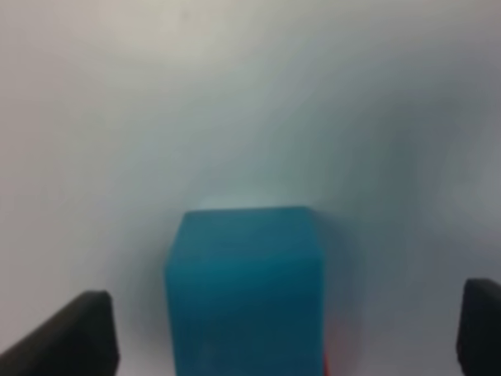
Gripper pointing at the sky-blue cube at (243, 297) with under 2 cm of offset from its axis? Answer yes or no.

yes

